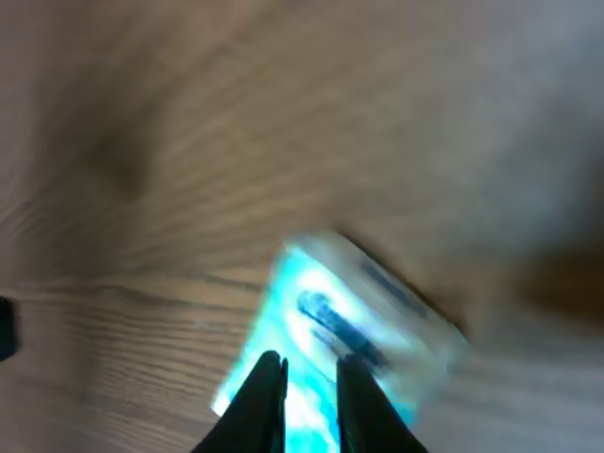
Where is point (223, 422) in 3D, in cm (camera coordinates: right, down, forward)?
(-1.2, 3.1, 6.5)

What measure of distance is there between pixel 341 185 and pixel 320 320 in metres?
0.04

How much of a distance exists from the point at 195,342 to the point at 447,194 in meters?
0.13

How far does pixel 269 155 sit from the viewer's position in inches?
5.66

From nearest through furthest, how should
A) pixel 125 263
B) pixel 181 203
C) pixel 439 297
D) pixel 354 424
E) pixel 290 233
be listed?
pixel 354 424
pixel 439 297
pixel 290 233
pixel 181 203
pixel 125 263

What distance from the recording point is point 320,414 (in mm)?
112

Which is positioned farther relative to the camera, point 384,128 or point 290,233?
point 290,233

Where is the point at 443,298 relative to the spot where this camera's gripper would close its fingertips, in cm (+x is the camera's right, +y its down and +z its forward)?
(3.6, -1.4, 2.0)

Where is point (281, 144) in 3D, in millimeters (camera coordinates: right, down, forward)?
(-7, -28, 140)

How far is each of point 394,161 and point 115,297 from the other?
0.17m

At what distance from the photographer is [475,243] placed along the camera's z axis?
108mm

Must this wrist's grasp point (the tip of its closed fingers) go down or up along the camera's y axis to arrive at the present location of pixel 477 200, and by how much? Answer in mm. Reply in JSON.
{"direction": "up", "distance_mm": 41}

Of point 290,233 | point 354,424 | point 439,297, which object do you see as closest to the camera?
point 354,424

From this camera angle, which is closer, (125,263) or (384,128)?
(384,128)

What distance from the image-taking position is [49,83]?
22.4cm

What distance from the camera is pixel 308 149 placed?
13.4cm

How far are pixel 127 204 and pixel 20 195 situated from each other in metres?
0.12

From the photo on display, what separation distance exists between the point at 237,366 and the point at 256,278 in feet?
0.13

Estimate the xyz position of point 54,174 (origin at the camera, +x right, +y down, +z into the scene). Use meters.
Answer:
(-0.140, -0.030, 0.237)

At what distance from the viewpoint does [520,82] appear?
95 millimetres

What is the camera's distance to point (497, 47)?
0.10 metres

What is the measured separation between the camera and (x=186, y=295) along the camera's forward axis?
184mm

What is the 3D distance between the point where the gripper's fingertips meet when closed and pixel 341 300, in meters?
0.02

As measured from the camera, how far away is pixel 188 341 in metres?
0.19

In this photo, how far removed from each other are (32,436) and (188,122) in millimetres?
313

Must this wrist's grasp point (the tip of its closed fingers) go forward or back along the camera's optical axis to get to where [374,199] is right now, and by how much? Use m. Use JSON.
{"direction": "forward", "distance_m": 0.028}

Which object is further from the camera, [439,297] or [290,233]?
[290,233]
